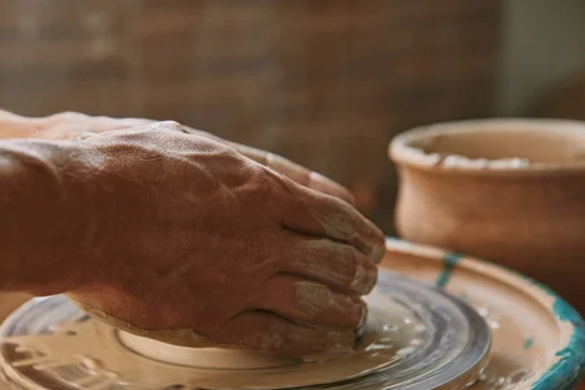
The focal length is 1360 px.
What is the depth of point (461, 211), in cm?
98.5
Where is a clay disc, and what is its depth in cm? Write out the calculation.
Location: (237, 380)
Edge pixels: (5, 376), (483, 361)
Span in pixels = sqrt((483 - 5)^2 + (376 - 361)^2) = 478 px
Actual span ≈ 27.0 cm
Depth = focal length * actual span / span in pixels = 1360 * 27.0 / 478 = 76.8 cm
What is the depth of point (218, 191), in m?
0.730
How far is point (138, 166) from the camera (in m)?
0.708
